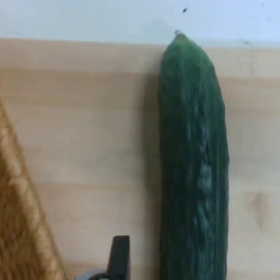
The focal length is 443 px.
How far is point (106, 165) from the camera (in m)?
0.295
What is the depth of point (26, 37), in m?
0.306
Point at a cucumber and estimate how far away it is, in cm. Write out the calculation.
Pixel: (193, 191)
Endpoints: (161, 176), (227, 176)
Size in pixels = 227 - 161 = 66 px
Real size ~ 4.0 cm
Distance from the camera = focal length * real size / size in pixels = 443 * 4.0 / 66 = 26.8 cm
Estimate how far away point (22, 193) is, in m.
0.206
